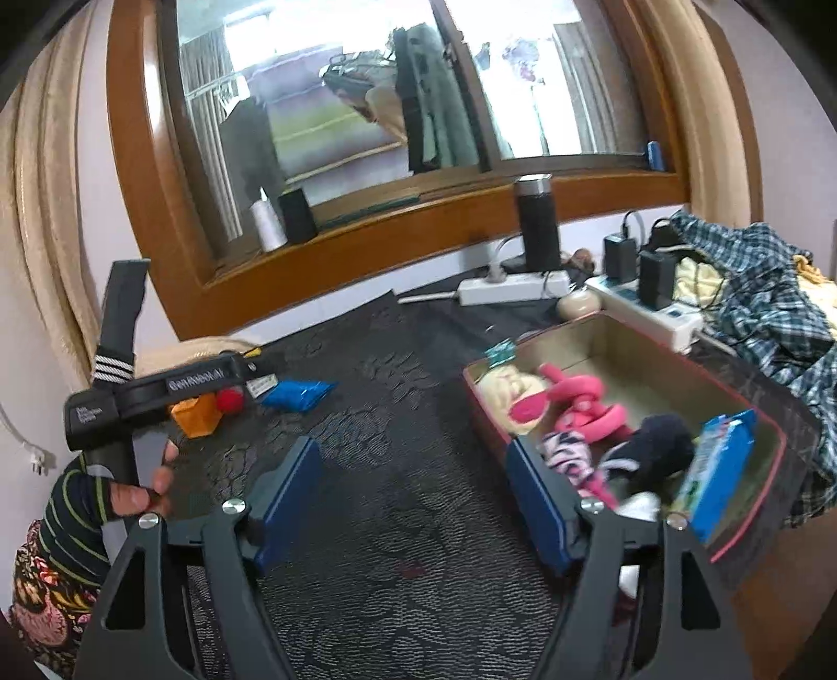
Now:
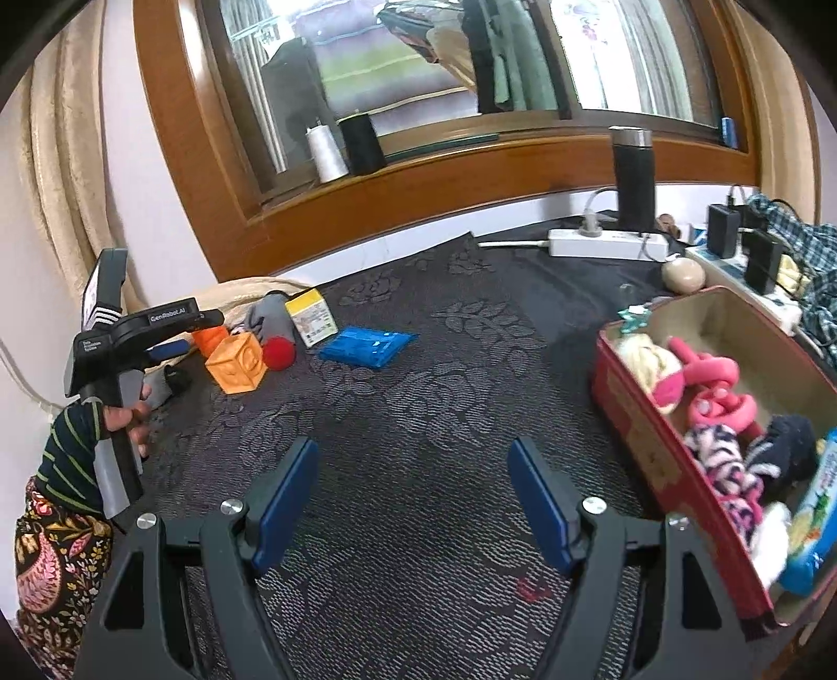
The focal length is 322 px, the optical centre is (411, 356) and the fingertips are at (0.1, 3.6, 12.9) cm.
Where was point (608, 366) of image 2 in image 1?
[472, 395]
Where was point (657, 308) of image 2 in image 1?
[524, 341]
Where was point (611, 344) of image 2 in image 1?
[473, 378]
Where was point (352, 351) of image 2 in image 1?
[285, 399]
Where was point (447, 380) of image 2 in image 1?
[357, 417]
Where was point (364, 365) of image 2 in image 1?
[295, 410]
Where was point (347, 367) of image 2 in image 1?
[283, 412]
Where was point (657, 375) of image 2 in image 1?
[513, 398]
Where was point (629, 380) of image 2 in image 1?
[482, 405]
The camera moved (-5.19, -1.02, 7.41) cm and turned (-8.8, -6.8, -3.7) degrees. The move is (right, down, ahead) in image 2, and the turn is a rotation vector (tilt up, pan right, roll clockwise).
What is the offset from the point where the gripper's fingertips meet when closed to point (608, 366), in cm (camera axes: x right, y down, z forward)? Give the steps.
Match in image 1: (472, 395)
Lens distortion: too large to triangulate
Depth by eye ~ 19.0 cm
Right of the camera ~ 13.4 cm
Down from the camera ~ 0.7 cm
Offset = (right, down, depth) - fingertips = (13.4, 0.7, 19.0) - (0.1, 3.6, 12.9) = (13.3, -2.9, 6.1) cm
Between the fingers? no
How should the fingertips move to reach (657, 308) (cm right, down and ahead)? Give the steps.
Match in image 1: (524, 341)
Lens distortion: too large to triangulate
Depth by eye ~ 19.7 cm
Right of the camera ~ 19.4 cm
Down from the camera ~ -3.8 cm
Offset = (right, down, depth) - fingertips = (19.4, -3.8, 19.7) - (0.1, 3.6, 12.9) = (19.3, -7.4, 6.8) cm
Between the fingers? no
